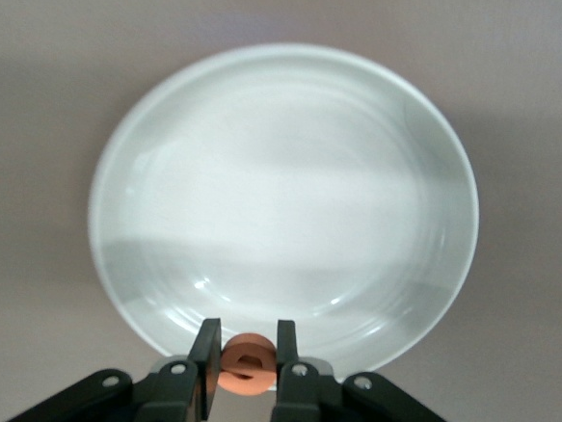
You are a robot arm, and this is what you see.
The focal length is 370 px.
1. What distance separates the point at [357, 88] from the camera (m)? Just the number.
0.172
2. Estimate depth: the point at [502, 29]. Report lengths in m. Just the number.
0.178
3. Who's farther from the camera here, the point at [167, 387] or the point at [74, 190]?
point at [74, 190]
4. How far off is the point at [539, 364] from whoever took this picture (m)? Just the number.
0.267
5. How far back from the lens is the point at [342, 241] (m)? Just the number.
0.215
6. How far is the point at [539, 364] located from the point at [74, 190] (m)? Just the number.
0.328
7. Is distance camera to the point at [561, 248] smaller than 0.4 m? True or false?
true
